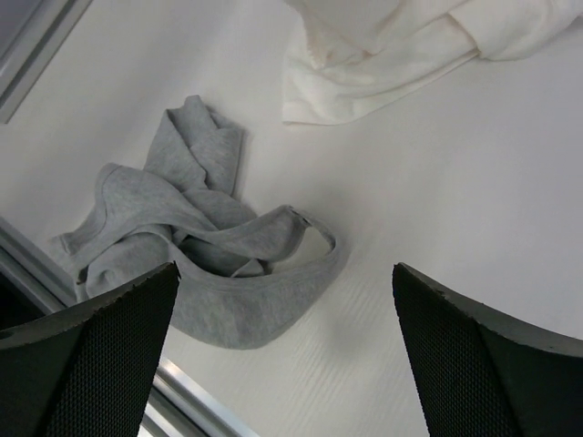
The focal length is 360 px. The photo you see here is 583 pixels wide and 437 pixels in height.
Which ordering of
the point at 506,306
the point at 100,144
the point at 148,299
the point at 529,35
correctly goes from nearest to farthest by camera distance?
the point at 148,299 < the point at 506,306 < the point at 529,35 < the point at 100,144

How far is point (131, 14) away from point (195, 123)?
244 mm

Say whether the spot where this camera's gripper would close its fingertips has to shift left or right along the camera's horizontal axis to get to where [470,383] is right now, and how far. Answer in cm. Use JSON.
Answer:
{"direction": "right", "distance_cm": 4.8}

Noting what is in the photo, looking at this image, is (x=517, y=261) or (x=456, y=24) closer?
(x=517, y=261)

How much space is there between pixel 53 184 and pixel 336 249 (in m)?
0.376

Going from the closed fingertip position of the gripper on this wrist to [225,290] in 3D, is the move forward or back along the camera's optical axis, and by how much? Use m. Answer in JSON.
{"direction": "forward", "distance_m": 0.150}

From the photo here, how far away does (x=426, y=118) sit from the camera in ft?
1.061

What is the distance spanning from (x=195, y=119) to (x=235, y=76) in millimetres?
74

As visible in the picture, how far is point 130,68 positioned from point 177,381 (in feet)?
1.255

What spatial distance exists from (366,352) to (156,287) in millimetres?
210

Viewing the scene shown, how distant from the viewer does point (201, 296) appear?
0.298 metres

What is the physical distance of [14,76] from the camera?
482 millimetres

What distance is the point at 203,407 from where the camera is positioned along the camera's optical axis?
0.314m

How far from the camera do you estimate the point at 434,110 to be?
1.061 ft

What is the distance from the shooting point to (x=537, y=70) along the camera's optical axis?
30.6 centimetres

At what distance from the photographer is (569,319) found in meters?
0.254

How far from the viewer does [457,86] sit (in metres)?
0.323

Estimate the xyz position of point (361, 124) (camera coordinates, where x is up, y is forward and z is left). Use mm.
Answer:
(93, 341, -67)

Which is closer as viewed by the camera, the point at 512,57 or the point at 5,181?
the point at 512,57

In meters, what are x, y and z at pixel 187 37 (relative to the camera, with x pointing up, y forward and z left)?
(0.229, 0.440, 0.130)

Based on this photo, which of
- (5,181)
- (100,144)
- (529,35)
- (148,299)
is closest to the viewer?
(148,299)

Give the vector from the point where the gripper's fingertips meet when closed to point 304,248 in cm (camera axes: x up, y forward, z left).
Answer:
(-0.5, 17.6, -1.6)

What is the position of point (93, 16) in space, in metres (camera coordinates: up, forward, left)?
(0.295, 0.508, 0.285)

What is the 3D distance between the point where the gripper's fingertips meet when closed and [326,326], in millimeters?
171

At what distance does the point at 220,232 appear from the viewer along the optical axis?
29.2cm

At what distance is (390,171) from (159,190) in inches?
8.16
